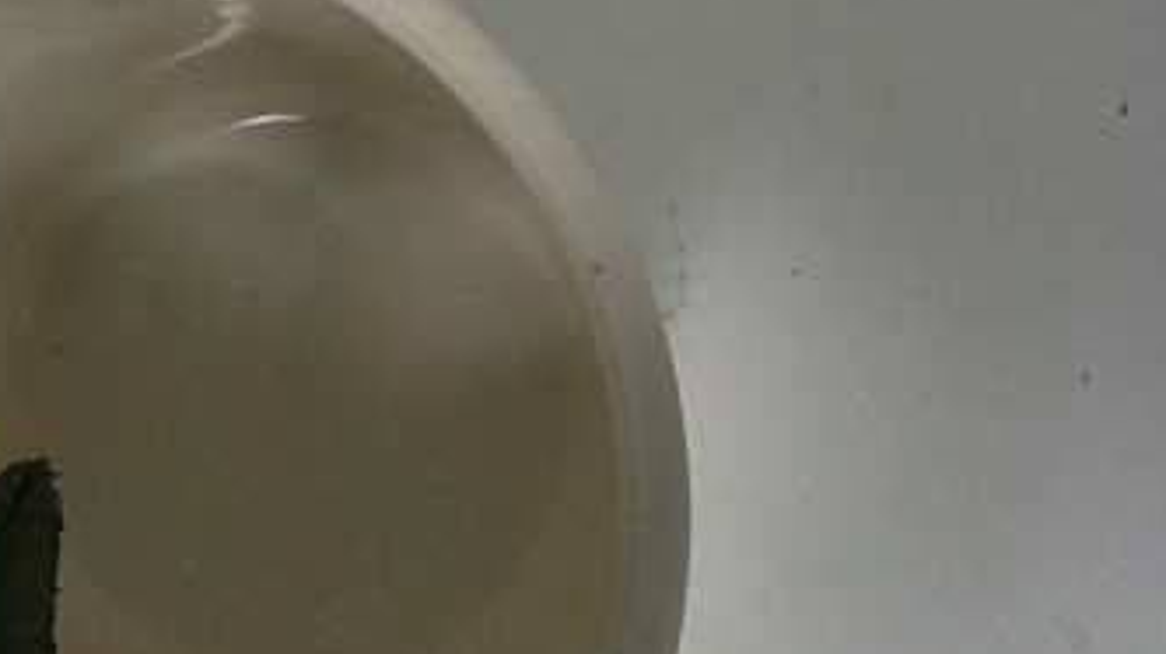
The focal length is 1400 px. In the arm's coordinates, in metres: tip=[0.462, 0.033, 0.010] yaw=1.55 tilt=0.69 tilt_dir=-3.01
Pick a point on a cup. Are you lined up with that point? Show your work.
Cup: pixel (85, 166)
Spot straight below the gripper: (566, 469)
Offset right in the picture ≈ -0.068 m
Offset up in the picture ≈ 0.035 m
Picture right, in the arm's axes = (cos(yaw), sin(yaw)) = (cos(1.55), sin(1.55)) = (0.021, 1.000)
Picture up, in the arm's axes = (-sin(yaw), cos(yaw)) = (-1.000, 0.021)
Move = offset right × picture right + offset up × picture up = -0.068 × (0.021, 1.000) + 0.035 × (-1.000, 0.021) = (-0.036, -0.067) m
New position = tip + move = (0.462, 0.033) + (-0.036, -0.067) = (0.426, -0.034) m
Length of the move = √((-0.036)² + (-0.067)²) = 0.076 m
Lined up (within 0.02 m)? 0.076 ≥ 0.02, so no
